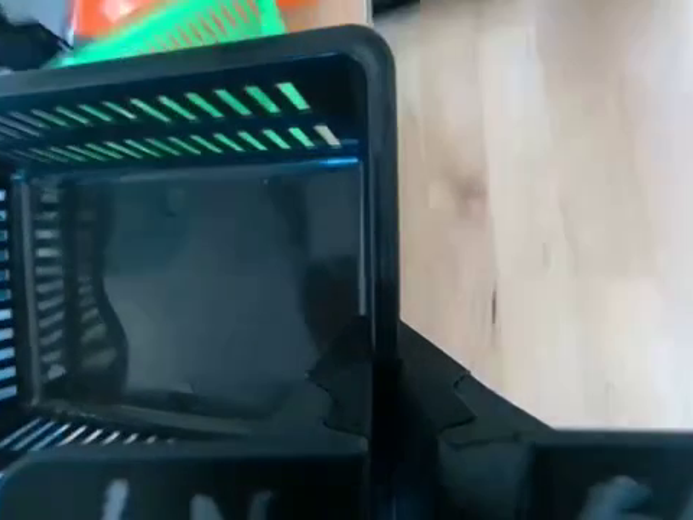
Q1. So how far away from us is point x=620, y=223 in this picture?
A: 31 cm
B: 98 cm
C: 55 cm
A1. A

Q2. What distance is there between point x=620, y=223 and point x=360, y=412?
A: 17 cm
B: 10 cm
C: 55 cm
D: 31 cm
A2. D

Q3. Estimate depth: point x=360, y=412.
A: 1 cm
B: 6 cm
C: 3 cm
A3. B

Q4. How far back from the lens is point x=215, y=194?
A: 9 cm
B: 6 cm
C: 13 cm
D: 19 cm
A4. D

